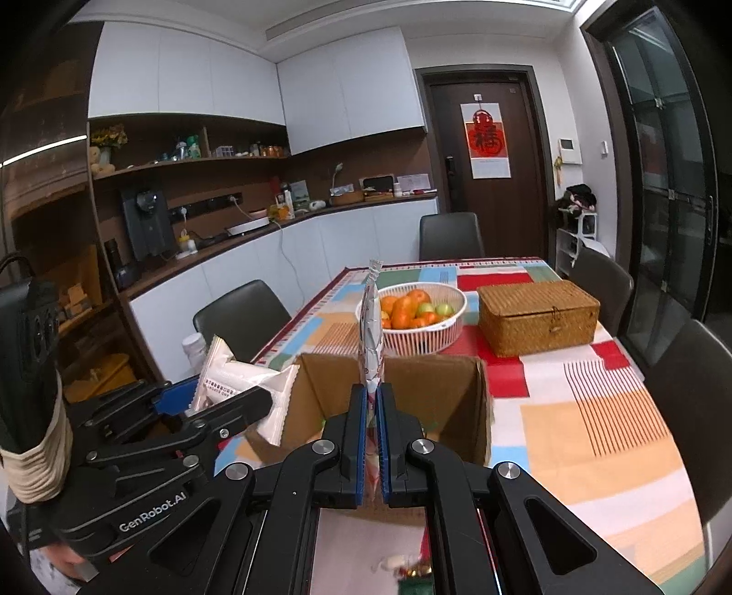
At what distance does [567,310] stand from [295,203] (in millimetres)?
2269

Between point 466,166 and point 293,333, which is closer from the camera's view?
point 293,333

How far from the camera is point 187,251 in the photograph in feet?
4.088

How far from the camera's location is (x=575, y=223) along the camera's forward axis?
1603mm

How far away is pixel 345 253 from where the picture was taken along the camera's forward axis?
6.991ft

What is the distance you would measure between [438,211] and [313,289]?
3.501 feet

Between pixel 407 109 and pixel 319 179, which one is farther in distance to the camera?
pixel 319 179

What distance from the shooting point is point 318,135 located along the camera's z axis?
174.0 cm

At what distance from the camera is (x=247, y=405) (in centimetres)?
13.4

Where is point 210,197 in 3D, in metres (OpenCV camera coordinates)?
(-1.038, -0.768, 1.501)

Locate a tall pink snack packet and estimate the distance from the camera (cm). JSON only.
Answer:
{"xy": [372, 339], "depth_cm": 12.7}

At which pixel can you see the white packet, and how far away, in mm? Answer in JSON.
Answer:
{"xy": [238, 380], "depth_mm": 149}

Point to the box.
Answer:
(481,412)

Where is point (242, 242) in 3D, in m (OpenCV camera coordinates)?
(-0.642, -0.369, 1.287)

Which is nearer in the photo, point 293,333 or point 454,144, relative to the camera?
point 293,333

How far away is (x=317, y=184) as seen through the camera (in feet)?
7.226

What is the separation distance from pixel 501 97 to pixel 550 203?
3.266ft

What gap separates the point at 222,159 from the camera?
1338mm

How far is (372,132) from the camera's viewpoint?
1.653 metres

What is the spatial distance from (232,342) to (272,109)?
5.784 feet
